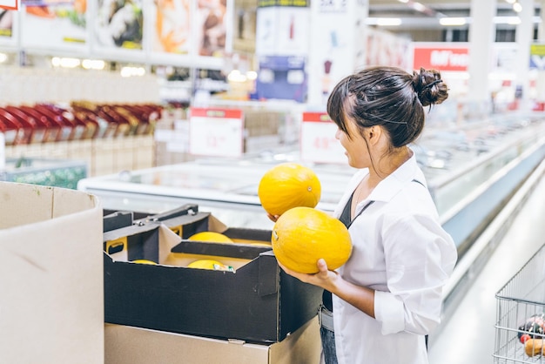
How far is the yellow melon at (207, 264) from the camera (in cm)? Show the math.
Endpoints: (187, 265), (233, 268)
Actual size ~ 12.3 cm
Size in the image = sqrt((233 - 187)**2 + (268 - 265)**2) = 46 px
Focal length ~ 680 px
Distance from the camera = focal length * actual size / size in the image = 680 * 12.3 / 46 = 181.8 cm
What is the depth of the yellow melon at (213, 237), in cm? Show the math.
Endpoints: (188, 238), (232, 241)
Actual size ~ 13.7 cm
Size in the image = sqrt((232 - 188)**2 + (241 - 238)**2) = 44 px
Distance from the camera = focal length * actual size / size in the image = 680 * 13.7 / 44 = 211.7 cm
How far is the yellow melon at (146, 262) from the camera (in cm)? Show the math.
Endpoints: (132, 261), (156, 263)
Actual size ~ 6.7 cm
Size in the image = sqrt((156 - 132)**2 + (263 - 261)**2) = 24 px
Distance from the camera = focal length * actual size / size in the image = 680 * 6.7 / 24 = 189.8 cm
